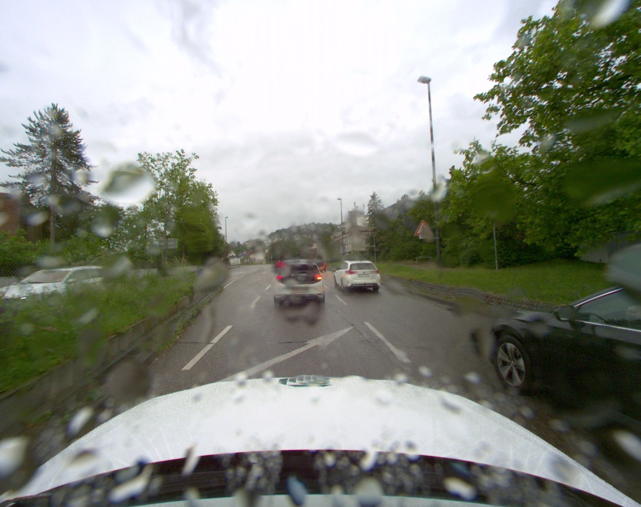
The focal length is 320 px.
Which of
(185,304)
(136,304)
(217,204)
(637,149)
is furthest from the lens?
(217,204)

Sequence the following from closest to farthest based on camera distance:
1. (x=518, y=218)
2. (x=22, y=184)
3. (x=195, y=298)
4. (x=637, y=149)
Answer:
(x=637, y=149) < (x=195, y=298) < (x=518, y=218) < (x=22, y=184)

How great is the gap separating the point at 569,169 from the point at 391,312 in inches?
327

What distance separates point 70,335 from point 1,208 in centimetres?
3962

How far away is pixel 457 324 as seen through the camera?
7.34 m

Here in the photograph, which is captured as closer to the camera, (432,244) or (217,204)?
(432,244)

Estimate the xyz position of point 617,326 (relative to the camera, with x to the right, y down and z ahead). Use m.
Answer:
(2.27, 0.56, 2.59)

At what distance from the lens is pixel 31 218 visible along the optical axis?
116ft

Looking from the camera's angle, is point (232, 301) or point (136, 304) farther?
point (232, 301)

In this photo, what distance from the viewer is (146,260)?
31785 mm

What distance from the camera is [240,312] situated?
9.06 meters

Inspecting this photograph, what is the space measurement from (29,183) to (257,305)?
35180 mm

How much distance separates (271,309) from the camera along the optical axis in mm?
10030

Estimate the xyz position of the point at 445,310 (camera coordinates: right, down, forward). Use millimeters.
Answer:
(3585, 1626, 9401)

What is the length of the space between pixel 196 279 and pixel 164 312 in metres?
7.28

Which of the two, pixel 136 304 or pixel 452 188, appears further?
pixel 452 188

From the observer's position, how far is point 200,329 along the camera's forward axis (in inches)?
267

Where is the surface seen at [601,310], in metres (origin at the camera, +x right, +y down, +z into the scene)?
(2.35, 0.48, 2.82)

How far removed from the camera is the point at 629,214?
839 centimetres

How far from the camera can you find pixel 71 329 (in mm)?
3709

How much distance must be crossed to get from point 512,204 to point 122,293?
15.8 meters

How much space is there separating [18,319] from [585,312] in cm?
548

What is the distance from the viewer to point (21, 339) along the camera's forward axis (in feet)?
9.48
